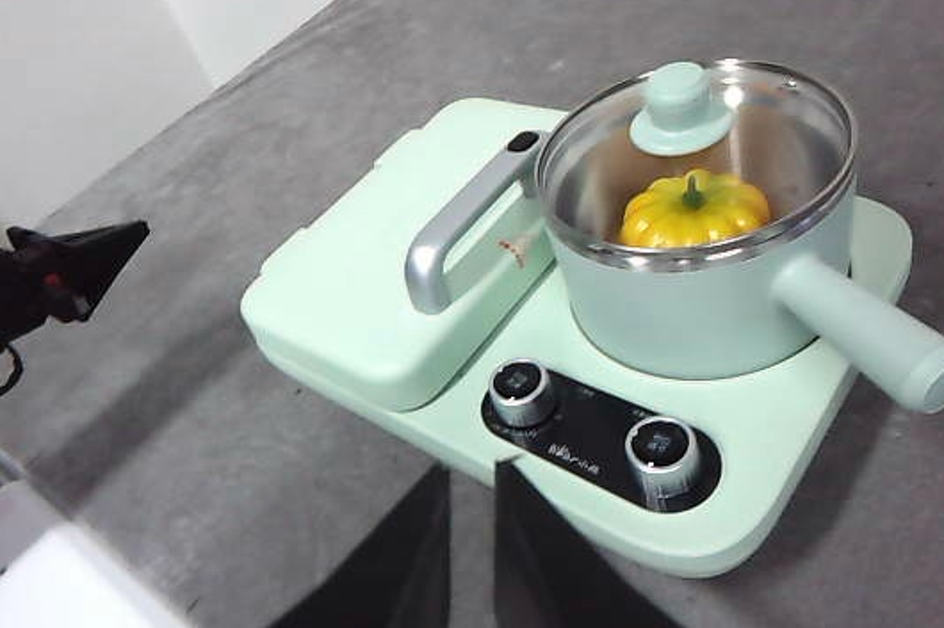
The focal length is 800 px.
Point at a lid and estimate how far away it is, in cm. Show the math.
Pixel: (697, 143)
Opposite edges: (538, 179), (852, 151)
Size in the image = √((852 - 538)² + (179 - 151)²) = 315 px
Physical size ≈ 15.1 cm
Distance from the camera = focal length · physical size / size in the image = 800 · 15.1 / 315 = 38.3 cm
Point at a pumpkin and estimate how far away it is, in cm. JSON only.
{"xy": [697, 210], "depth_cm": 43.1}
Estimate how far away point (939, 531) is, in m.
0.38
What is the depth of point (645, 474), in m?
0.37
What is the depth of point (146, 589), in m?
0.49
